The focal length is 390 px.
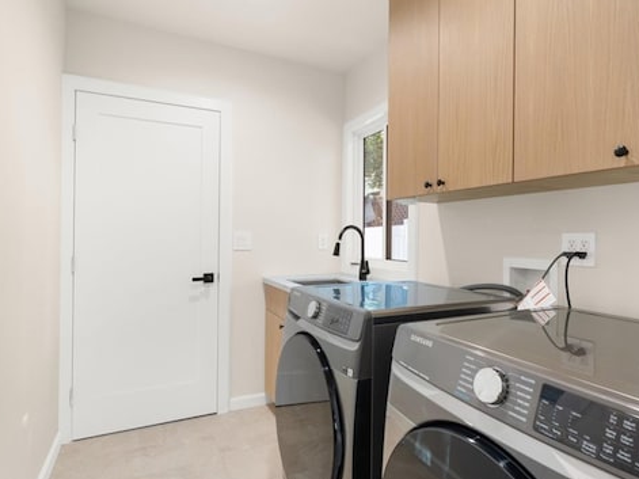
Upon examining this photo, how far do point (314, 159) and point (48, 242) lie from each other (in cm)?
176

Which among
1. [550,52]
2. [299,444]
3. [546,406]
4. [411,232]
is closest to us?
[546,406]

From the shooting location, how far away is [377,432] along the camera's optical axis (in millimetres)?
1147

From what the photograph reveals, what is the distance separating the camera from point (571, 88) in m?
0.98

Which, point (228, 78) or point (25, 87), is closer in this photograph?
point (25, 87)

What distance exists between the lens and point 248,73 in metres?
2.87

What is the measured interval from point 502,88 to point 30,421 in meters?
2.30

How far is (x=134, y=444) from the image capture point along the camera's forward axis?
2.42 metres

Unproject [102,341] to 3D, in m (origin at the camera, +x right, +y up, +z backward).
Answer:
(-1.32, -0.62, -2.54)

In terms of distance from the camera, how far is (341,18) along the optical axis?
7.73 feet

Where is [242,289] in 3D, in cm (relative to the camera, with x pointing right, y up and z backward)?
(-54, -36, -286)

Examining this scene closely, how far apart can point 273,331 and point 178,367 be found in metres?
0.65

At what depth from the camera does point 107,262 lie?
254 centimetres

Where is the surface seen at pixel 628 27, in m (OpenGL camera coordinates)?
(0.72, 0.49, -0.85)

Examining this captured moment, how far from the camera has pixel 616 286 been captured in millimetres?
1181

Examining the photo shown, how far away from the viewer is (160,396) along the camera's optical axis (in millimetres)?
2657

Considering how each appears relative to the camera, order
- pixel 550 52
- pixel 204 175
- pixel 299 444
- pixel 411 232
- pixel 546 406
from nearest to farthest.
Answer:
pixel 546 406, pixel 550 52, pixel 299 444, pixel 411 232, pixel 204 175

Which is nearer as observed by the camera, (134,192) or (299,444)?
(299,444)

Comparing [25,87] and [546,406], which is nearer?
[546,406]

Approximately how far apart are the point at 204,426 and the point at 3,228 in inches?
68.9

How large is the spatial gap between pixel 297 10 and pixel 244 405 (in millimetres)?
2610

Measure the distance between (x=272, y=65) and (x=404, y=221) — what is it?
154 centimetres

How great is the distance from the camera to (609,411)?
520mm
